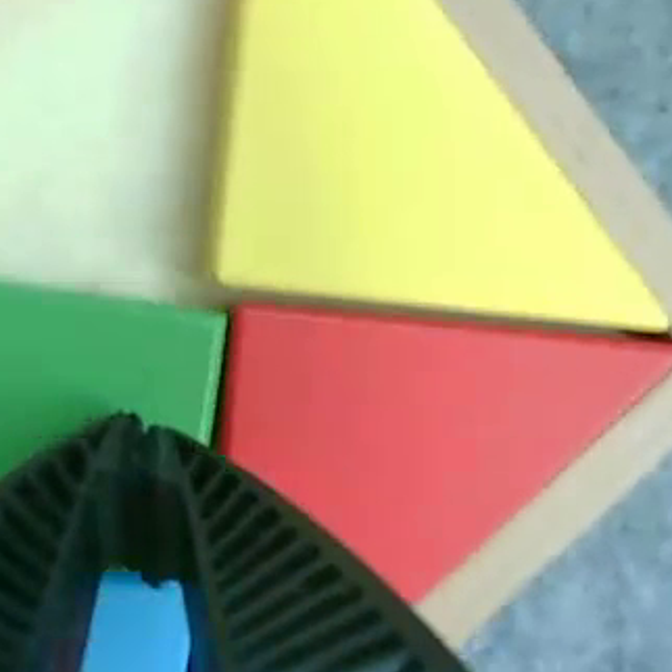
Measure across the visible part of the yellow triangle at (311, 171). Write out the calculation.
True size ≈ 4.6 cm
Edges: (209, 248), (472, 52)
Size in pixels = sqrt((472 - 209)^2 + (248 - 52)^2) = 328 px
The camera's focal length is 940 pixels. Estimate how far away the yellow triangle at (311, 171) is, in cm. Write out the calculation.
Distance from the camera = focal length * true size / size in pixels = 940 * 4.6 / 328 = 13.2 cm
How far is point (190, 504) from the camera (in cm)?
10.4
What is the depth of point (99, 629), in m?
0.123
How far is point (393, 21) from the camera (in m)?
0.128
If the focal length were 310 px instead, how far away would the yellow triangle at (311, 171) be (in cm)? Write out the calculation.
Distance from the camera = focal length * true size / size in pixels = 310 * 4.6 / 328 = 4.3 cm
